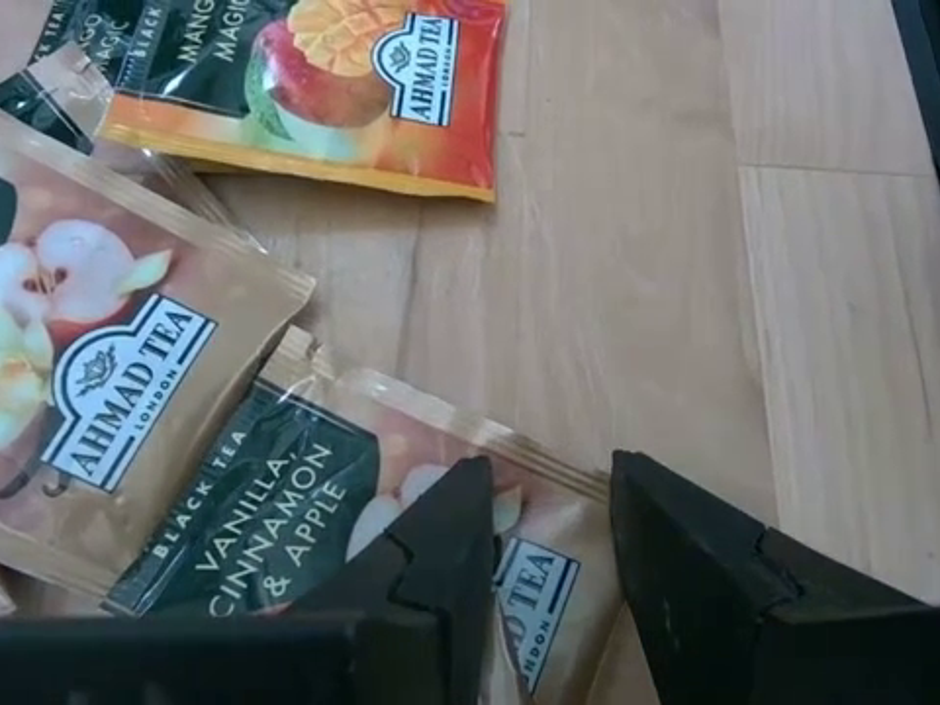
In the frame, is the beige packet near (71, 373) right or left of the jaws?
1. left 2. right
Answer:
1.
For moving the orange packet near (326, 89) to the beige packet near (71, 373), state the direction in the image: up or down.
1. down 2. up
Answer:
1.
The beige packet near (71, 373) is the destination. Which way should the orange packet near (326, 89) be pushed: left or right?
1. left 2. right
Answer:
1.
